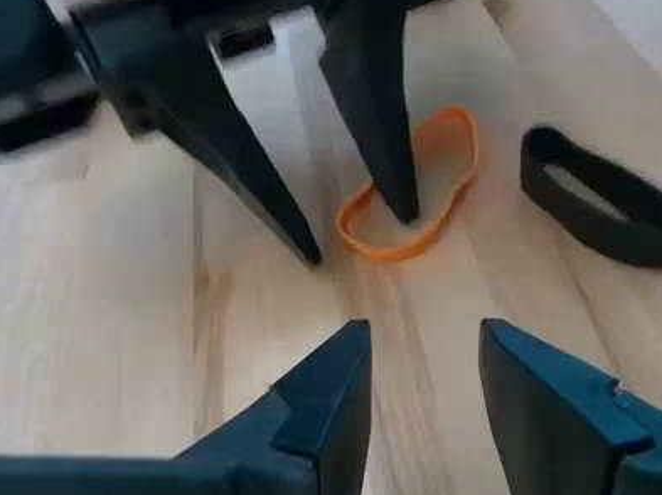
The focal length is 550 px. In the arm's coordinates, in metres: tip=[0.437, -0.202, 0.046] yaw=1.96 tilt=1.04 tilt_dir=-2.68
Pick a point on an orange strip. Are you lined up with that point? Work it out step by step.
Orange strip: at (395, 253)
Where the gripper would land, going straight down: (434, 437)
Offset right in the image ≈ -0.009 m
Offset up in the image ≈ 0.060 m
Image right, in the arm's axes = (cos(yaw), sin(yaw)) = (cos(1.96), sin(1.96)) = (-0.379, 0.925)
Image up, in the arm's axes = (-sin(yaw), cos(yaw)) = (-0.925, -0.379)
Move = offset right * image right + offset up * image up = -0.009 * (-0.379, 0.925) + 0.060 * (-0.925, -0.379) = (-0.052, -0.031) m
Target = tip + move = (0.437, -0.202) + (-0.052, -0.031) = (0.385, -0.233) m
Length of the move = sqrt((-0.052)^2 + (-0.031)^2) = 0.061 m
Lined up (within 0.02 m)? 0.061 >= 0.02, so no
